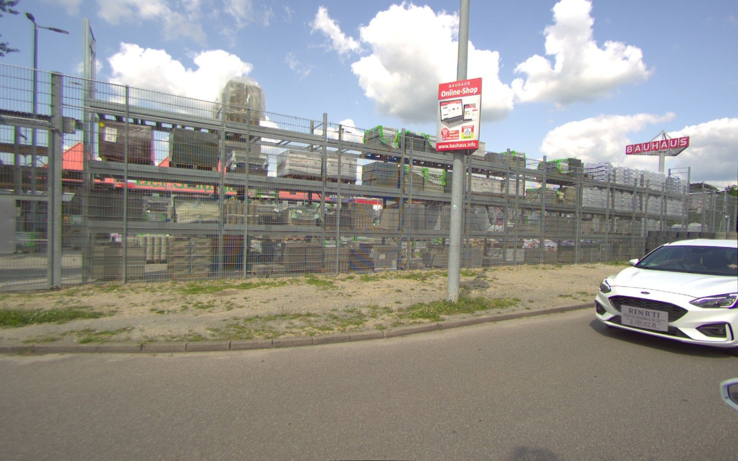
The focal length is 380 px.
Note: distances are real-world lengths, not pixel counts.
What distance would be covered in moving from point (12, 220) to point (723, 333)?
1164 cm

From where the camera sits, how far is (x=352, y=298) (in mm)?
7267

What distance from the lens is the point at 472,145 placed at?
6.78m

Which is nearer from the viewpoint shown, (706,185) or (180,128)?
(180,128)

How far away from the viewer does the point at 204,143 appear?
9284mm

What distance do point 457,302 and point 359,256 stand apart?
4871mm

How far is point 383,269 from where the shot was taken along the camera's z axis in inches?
453

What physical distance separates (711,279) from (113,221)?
1096cm

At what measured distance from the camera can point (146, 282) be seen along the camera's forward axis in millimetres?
8279

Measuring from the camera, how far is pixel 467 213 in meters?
13.5

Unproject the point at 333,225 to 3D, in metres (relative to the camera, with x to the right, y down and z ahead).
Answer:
(-1.09, -0.20, 10.79)

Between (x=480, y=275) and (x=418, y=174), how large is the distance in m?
3.91

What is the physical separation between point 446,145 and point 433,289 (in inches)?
127

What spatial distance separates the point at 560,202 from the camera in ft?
53.2

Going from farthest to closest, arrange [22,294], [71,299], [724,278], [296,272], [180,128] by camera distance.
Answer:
[296,272], [180,128], [22,294], [71,299], [724,278]

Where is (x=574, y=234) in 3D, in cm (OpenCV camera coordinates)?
(891, 4, 1660)

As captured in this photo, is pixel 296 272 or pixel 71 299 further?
pixel 296 272

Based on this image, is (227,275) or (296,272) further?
(296,272)

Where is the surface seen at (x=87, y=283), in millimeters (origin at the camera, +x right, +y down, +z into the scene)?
(-5798, 992, 7716)

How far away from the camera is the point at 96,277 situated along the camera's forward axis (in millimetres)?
8169

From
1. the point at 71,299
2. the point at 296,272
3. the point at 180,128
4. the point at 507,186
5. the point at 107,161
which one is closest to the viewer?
the point at 71,299

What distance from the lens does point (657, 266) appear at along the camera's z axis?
6142mm

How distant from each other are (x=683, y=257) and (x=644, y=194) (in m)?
17.4
